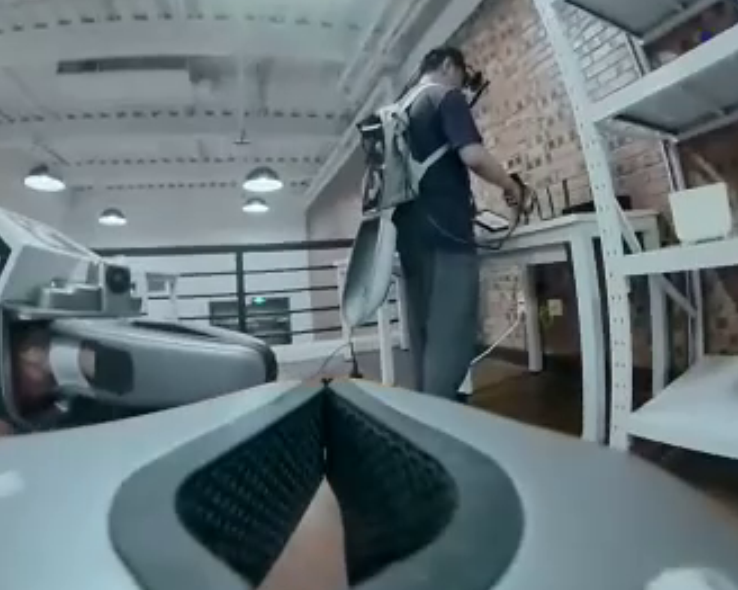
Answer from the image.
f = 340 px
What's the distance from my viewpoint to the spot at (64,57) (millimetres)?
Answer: 1752
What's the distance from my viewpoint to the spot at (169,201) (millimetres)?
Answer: 4390
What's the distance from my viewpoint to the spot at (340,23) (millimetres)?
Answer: 2503
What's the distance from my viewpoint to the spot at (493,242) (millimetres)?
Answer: 1297
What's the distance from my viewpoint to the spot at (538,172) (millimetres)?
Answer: 1696
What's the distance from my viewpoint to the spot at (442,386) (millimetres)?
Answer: 1269
